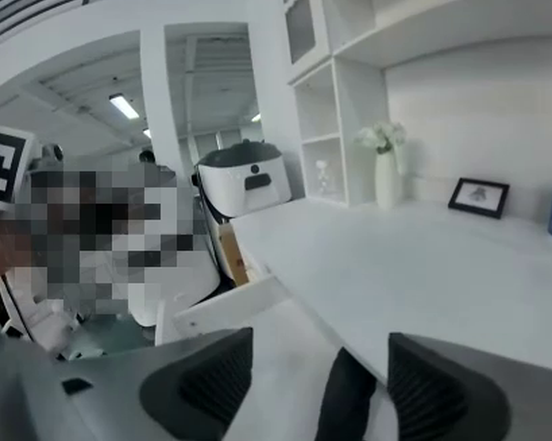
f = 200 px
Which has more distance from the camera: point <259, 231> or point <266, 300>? Point <259, 231>.
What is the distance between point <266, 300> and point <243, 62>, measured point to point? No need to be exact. 131 inches.
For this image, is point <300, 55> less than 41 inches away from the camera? Yep.
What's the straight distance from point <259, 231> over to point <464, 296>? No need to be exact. 22 inches.
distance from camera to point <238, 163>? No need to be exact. 46 inches.
